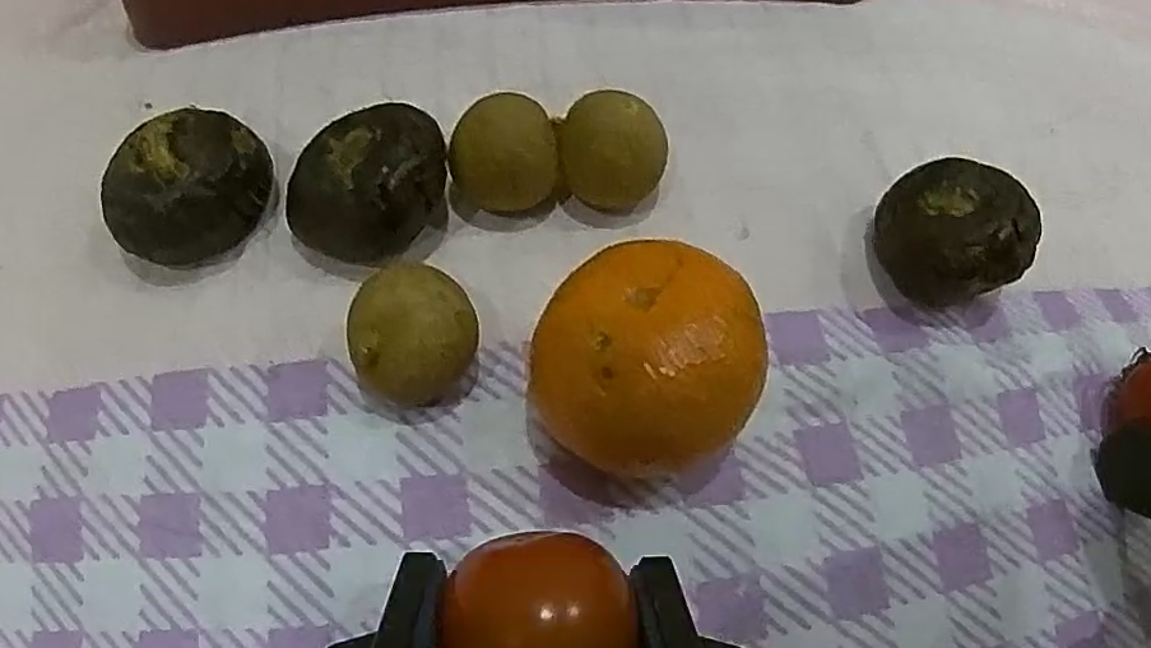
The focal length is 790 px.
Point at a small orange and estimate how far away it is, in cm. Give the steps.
Location: (645, 352)
Edge pixels: (596, 465), (703, 252)
Span in pixels = sqrt((703 - 596)**2 + (465 - 252)**2) = 238 px
Physical span ~ 4.1 cm
Depth = focal length * physical span / span in pixels = 790 * 4.1 / 238 = 13.6 cm
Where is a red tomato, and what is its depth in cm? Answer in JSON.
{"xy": [539, 611], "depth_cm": 10.2}
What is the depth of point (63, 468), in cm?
14.2
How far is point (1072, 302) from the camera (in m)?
0.17
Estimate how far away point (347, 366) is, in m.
0.16
